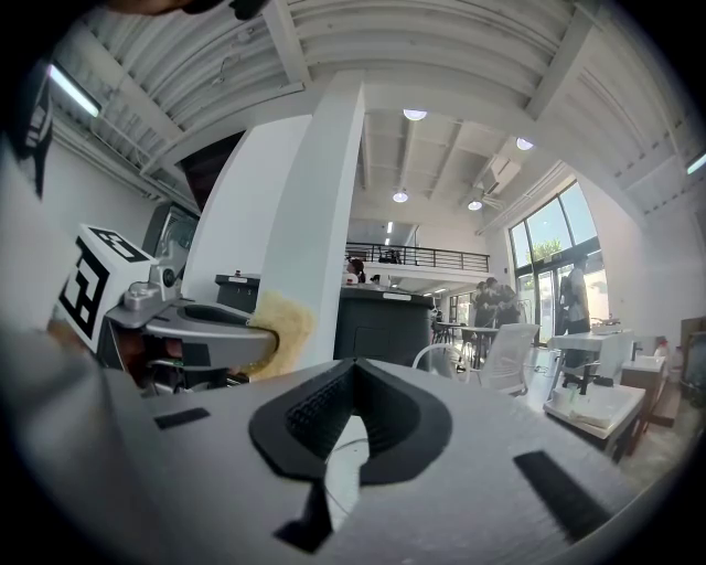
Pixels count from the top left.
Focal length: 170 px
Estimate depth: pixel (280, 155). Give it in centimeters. Roughly 146.6 cm from the viewpoint.
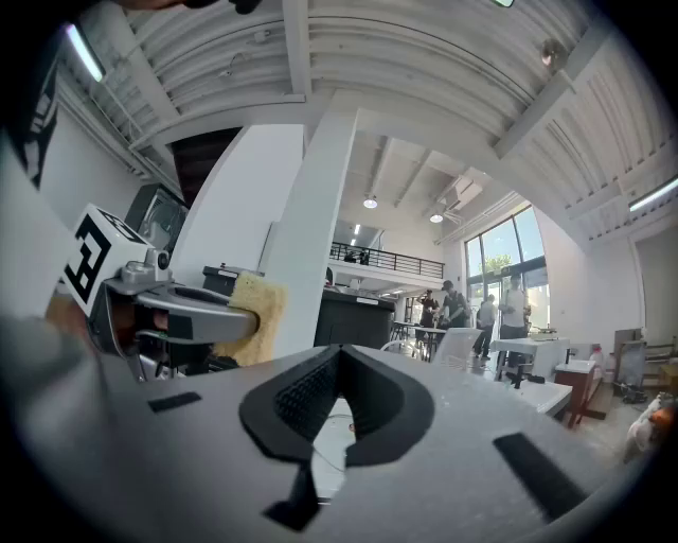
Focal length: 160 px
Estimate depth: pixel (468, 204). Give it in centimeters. Roughly 494.4 cm from the viewpoint.
